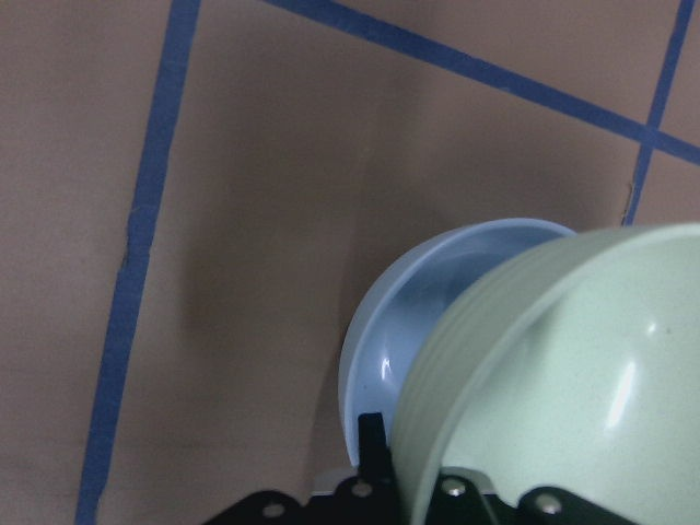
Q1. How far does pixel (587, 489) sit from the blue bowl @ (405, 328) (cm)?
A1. 9.3

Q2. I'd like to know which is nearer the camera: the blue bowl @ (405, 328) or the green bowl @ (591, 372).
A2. green bowl

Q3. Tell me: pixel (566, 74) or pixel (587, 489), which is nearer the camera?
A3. pixel (587, 489)

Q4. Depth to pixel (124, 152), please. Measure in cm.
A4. 19.1

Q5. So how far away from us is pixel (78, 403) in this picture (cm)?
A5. 20.2

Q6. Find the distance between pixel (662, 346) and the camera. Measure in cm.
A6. 16.2

